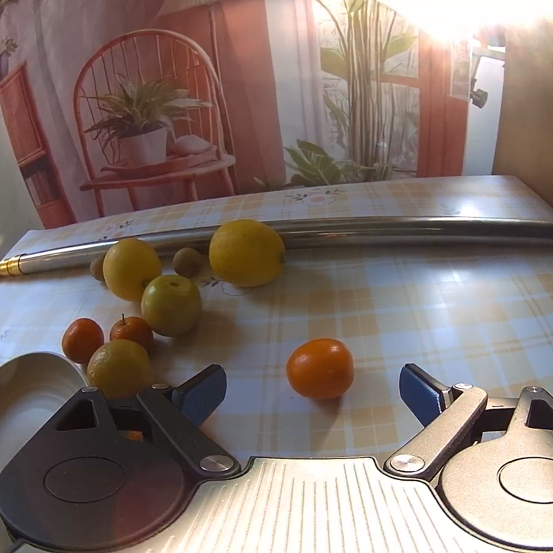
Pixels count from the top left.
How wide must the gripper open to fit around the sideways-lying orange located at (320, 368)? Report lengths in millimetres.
My estimate is 39 mm.
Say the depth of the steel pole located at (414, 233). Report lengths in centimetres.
The steel pole located at (414, 233) sits about 28.3 cm away.
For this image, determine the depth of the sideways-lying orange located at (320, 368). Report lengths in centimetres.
The depth is 17.7 cm.
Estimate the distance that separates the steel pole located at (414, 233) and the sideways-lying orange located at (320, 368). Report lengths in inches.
Just about 6.6 in.
